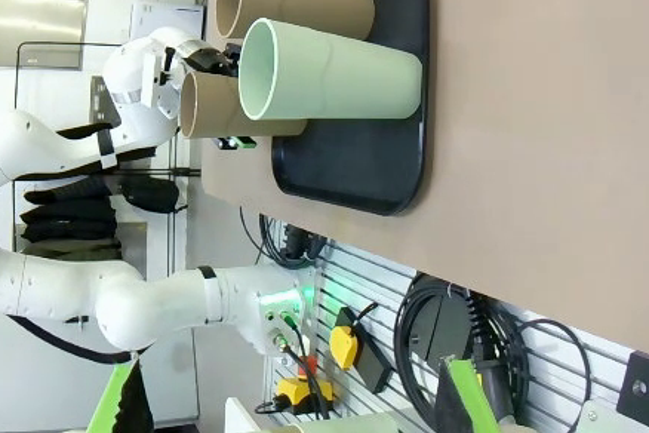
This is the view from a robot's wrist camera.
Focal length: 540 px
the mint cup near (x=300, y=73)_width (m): 0.073
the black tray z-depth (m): 0.589
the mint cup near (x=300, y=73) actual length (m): 0.169
